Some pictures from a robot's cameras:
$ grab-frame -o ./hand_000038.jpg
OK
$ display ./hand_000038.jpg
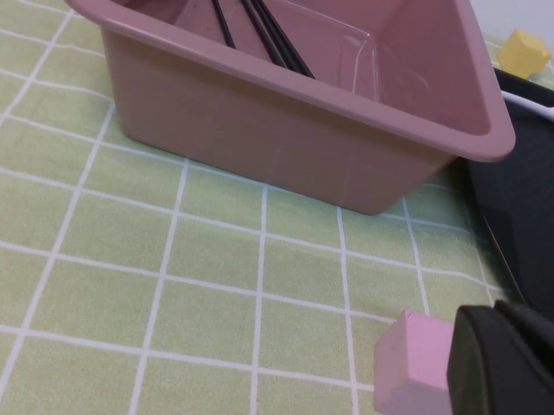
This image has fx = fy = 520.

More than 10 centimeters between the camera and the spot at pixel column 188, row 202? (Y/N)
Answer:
Y
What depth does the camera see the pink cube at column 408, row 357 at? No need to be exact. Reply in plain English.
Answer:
The distance from the camera to the pink cube at column 408, row 357 is 22 centimeters.
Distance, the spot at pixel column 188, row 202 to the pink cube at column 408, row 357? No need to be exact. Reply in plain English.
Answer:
The direct distance between the spot at pixel column 188, row 202 and the pink cube at column 408, row 357 works out to 14 centimeters.
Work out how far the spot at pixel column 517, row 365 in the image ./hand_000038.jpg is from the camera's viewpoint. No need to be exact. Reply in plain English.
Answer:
The camera sees the spot at pixel column 517, row 365 in the image ./hand_000038.jpg at a depth of 9 centimeters.
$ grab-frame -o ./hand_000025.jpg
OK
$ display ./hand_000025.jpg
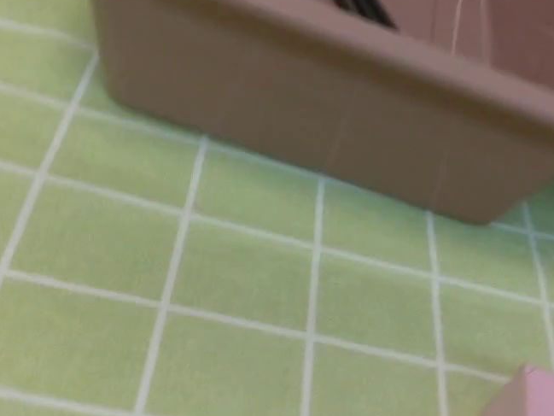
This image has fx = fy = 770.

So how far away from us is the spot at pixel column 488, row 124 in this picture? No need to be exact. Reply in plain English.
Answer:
Measured from the camera, the spot at pixel column 488, row 124 is 26 centimeters away.
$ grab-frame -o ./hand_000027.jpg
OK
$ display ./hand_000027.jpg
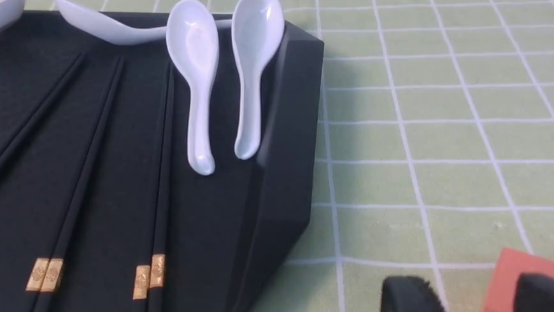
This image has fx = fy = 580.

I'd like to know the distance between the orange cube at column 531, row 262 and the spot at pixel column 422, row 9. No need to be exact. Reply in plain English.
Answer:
Measured point to point, the orange cube at column 531, row 262 and the spot at pixel column 422, row 9 are 30 centimeters apart.
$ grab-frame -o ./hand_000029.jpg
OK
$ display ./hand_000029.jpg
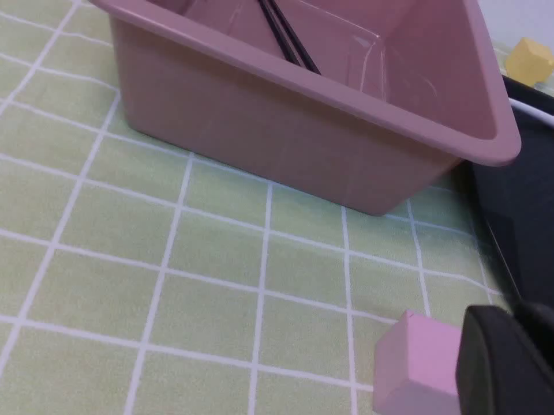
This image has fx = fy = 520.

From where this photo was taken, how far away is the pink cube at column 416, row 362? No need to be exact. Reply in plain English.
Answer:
Seen from the camera, the pink cube at column 416, row 362 lies at a depth of 22 centimeters.
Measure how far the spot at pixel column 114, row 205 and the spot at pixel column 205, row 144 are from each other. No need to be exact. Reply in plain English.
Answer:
The actual distance between the spot at pixel column 114, row 205 and the spot at pixel column 205, row 144 is close to 6 centimeters.
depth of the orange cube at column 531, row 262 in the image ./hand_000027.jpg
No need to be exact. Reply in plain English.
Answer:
The depth at the orange cube at column 531, row 262 in the image ./hand_000027.jpg is 29 centimeters.
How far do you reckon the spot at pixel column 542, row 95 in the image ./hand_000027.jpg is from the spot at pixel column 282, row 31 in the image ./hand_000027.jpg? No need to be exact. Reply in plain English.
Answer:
The spot at pixel column 542, row 95 in the image ./hand_000027.jpg and the spot at pixel column 282, row 31 in the image ./hand_000027.jpg are 19 centimeters apart.
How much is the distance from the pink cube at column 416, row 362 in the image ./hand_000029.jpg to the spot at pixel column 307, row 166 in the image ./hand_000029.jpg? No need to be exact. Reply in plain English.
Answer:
The distance from the pink cube at column 416, row 362 in the image ./hand_000029.jpg to the spot at pixel column 307, row 166 in the image ./hand_000029.jpg is 12 centimeters.
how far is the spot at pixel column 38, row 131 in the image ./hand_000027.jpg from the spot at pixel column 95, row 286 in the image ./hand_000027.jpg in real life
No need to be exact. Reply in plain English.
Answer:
The straight-line distance between the spot at pixel column 95, row 286 in the image ./hand_000027.jpg and the spot at pixel column 38, row 131 in the image ./hand_000027.jpg is 16 centimeters.
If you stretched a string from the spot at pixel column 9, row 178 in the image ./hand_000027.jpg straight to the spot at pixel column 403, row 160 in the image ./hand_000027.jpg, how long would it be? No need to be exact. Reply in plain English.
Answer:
The distance from the spot at pixel column 9, row 178 in the image ./hand_000027.jpg to the spot at pixel column 403, row 160 in the image ./hand_000027.jpg is 26 centimeters.
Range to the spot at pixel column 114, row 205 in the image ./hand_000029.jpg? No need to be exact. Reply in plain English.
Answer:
The spot at pixel column 114, row 205 in the image ./hand_000029.jpg sits 26 centimeters from the camera.
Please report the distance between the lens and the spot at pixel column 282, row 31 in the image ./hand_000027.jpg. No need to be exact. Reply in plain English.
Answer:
The image puts the spot at pixel column 282, row 31 in the image ./hand_000027.jpg at a depth of 43 centimeters.
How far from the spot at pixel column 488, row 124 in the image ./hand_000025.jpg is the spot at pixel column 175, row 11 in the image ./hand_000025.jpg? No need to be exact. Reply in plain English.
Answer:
The straight-line distance between the spot at pixel column 175, row 11 in the image ./hand_000025.jpg and the spot at pixel column 488, row 124 in the image ./hand_000025.jpg is 11 centimeters.
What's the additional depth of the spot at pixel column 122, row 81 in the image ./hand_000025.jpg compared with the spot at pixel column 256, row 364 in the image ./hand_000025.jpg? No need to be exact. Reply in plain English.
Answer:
Relative to the spot at pixel column 256, row 364 in the image ./hand_000025.jpg, the spot at pixel column 122, row 81 in the image ./hand_000025.jpg is further back by 5 centimeters.
